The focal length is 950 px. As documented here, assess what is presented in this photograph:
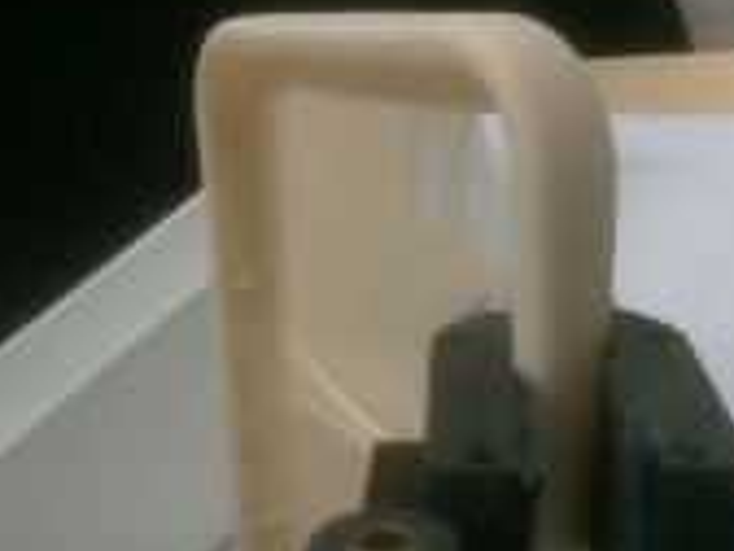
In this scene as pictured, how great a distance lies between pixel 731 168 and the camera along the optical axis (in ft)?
1.344

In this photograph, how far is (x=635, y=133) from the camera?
48.6 centimetres

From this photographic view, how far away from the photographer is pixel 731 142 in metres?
0.428

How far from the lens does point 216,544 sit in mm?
373

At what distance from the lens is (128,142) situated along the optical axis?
1022 mm

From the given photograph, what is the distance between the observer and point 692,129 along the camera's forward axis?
1.503ft

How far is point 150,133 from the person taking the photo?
40.71 inches

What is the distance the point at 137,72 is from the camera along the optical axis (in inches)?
40.29

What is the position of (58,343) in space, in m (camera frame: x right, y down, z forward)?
(-0.129, 0.029, 0.419)

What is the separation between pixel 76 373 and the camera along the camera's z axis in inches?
16.57
